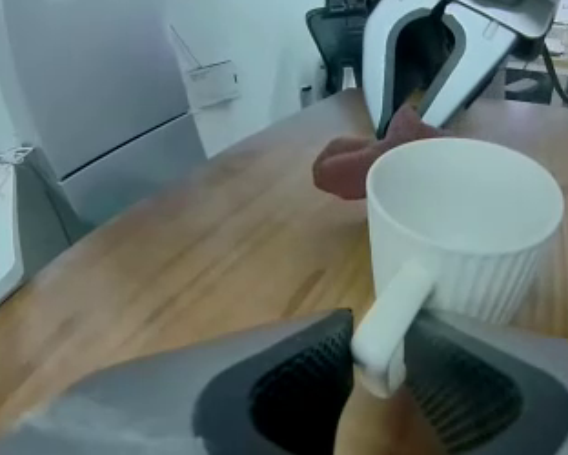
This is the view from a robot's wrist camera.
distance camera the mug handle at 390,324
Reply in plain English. I'd estimate 9.3 centimeters.
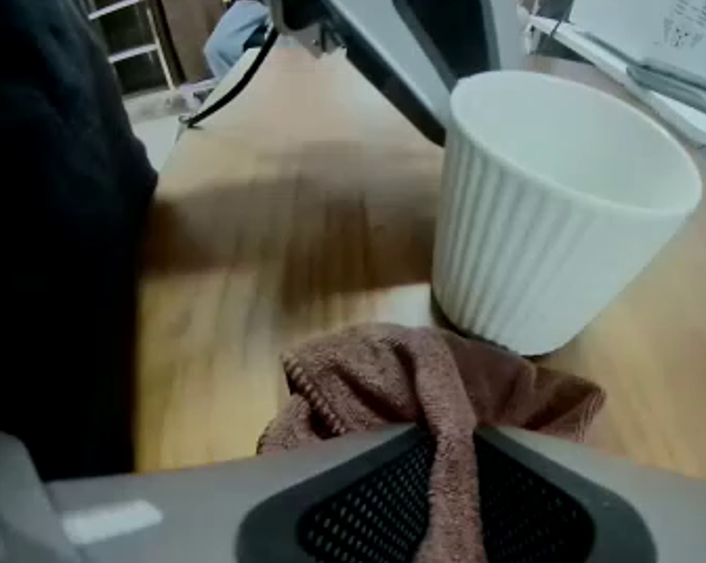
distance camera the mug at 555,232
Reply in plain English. I'd estimate 7.6 centimeters.
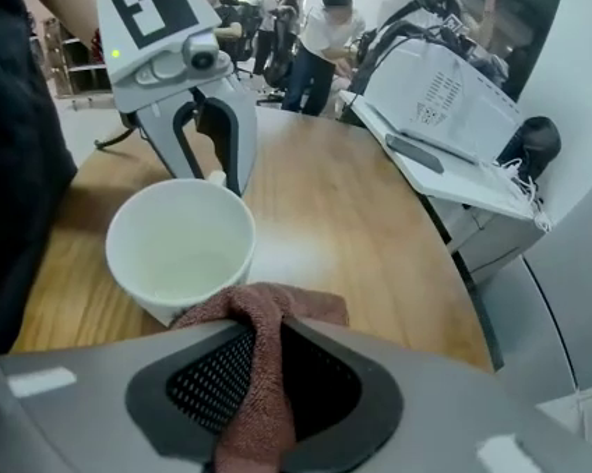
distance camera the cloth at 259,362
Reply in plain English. I'd estimate 9.7 centimeters.
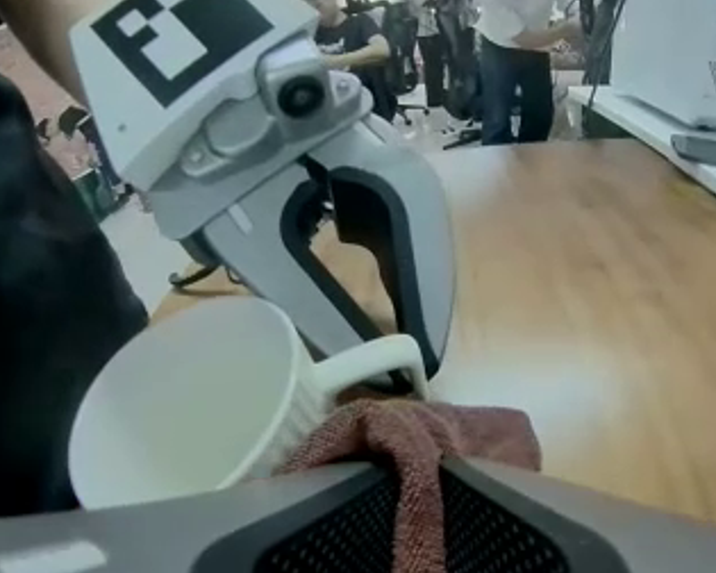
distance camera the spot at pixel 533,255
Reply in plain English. I'd estimate 26.3 centimeters.
